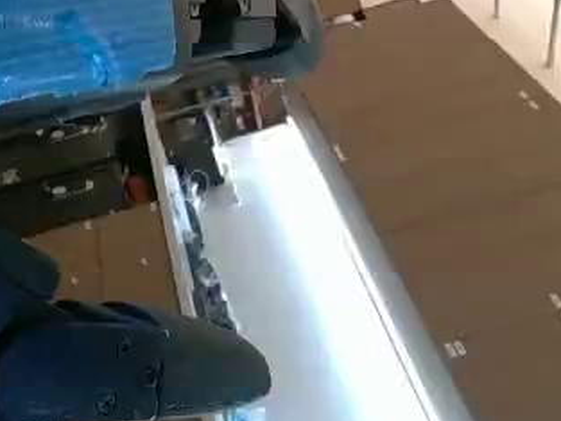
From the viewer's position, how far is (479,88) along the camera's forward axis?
3036 mm

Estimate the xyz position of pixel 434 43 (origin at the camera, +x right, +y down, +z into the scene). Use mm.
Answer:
(695, -764, 3340)

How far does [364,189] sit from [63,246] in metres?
1.18

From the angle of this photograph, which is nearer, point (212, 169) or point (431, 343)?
point (431, 343)

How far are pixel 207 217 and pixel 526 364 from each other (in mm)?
1653

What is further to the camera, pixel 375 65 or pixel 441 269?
pixel 375 65

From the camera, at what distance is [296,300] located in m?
2.83

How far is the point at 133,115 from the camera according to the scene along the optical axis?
355.2 centimetres

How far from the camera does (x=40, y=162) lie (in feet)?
10.66

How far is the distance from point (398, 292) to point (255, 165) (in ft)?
4.51

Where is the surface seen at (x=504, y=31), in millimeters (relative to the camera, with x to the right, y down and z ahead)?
(1176, -952, 3911)

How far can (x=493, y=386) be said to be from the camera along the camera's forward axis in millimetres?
2020

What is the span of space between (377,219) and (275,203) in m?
0.81

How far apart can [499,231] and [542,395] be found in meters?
0.62

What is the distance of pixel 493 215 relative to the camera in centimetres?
248.5

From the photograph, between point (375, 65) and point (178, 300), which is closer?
point (178, 300)

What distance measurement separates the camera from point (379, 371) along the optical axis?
8.235 feet

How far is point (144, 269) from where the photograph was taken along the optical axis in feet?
8.30

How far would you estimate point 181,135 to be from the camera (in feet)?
11.92

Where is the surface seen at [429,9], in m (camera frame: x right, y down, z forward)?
(0.718, -0.984, 3.571)

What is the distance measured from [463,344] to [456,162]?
830mm
